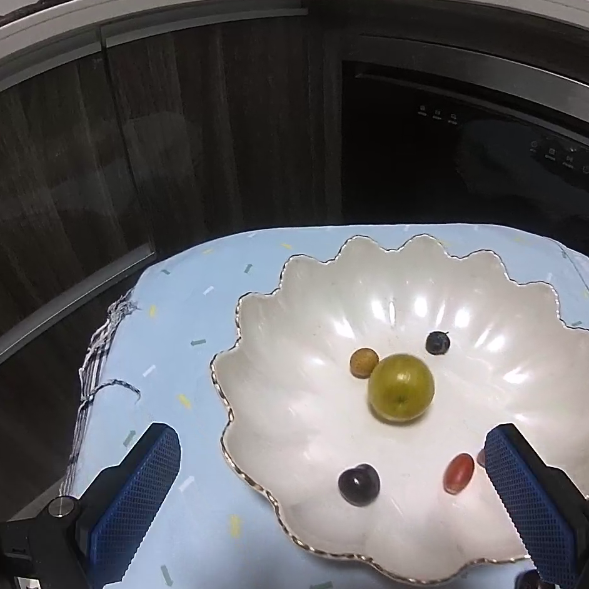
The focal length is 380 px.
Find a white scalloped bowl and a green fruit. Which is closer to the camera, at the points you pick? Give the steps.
White scalloped bowl: at (543, 326), depth ≈ 28.8 cm
Green fruit: at (401, 389), depth ≈ 25.5 cm
Comparison: 25.5 < 28.8
Closer: green fruit
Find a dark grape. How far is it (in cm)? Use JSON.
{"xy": [359, 483], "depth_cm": 22.2}
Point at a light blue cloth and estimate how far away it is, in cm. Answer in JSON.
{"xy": [187, 332], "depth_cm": 34.7}
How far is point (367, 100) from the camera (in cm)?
58.3
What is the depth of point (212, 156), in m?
0.544
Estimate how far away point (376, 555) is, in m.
0.174
